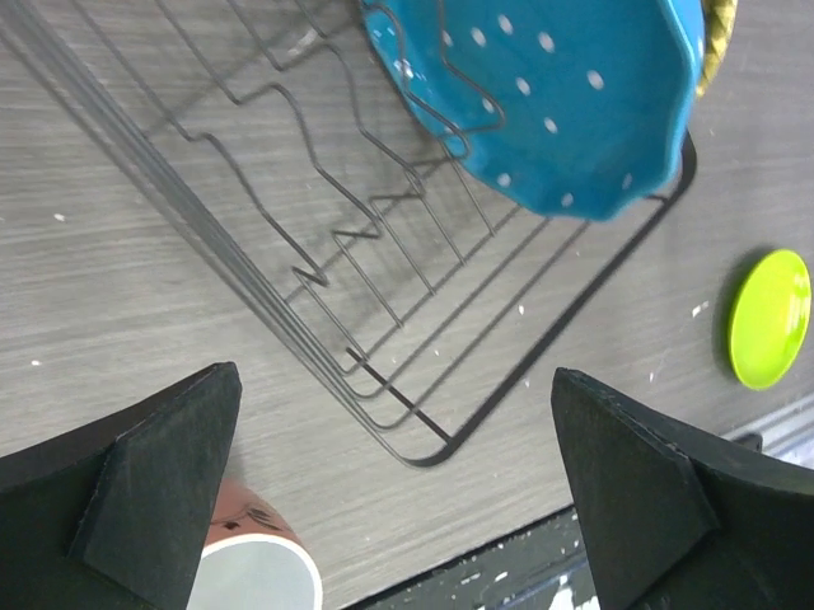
A crop window starts centred on the image; to bring it closer to the blue white-dotted plate located at (558, 79), should it slide right or left?
right
After mirroring the image left-to-right, is the blue white-dotted plate located at (558, 79) on the left or right side?
left
